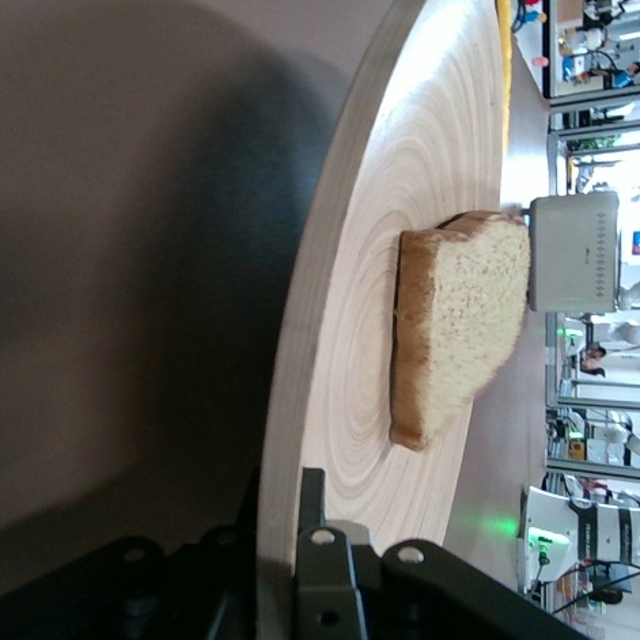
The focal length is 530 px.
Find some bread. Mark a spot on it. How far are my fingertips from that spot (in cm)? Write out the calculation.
Where the fingertips would meet: at (286, 518), depth ≈ 16.4 cm
Bread: at (465, 269), depth ≈ 25.6 cm
Forward = object depth - fingertip depth = 25.6 - 16.4 = 9.2 cm
Right of the fingertips ≈ 8.1 cm
Down from the fingertips ≈ -8.7 cm
Straight-line distance = √(forward² + right² + down²) = √(9.2² + 8.1² + (-8.7)²) = 15.0 cm
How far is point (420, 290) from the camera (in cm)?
23.4
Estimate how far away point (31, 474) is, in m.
0.130
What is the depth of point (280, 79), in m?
0.233
